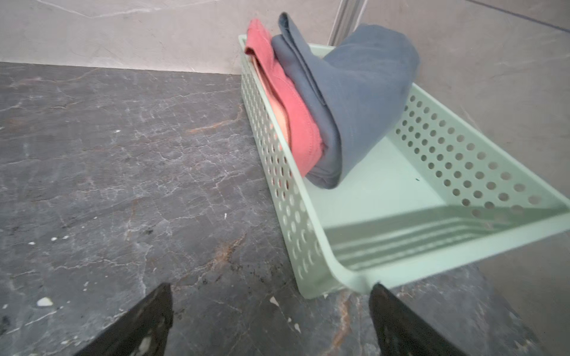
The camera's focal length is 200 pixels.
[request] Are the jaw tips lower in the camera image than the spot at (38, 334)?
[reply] No.
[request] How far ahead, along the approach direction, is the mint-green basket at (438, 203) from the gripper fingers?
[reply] Approx. 161 mm.
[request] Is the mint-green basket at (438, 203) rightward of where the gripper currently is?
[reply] Yes.
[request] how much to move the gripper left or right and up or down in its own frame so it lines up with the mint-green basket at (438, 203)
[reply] Right 225 mm, down 60 mm.
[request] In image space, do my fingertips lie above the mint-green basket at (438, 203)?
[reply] No.
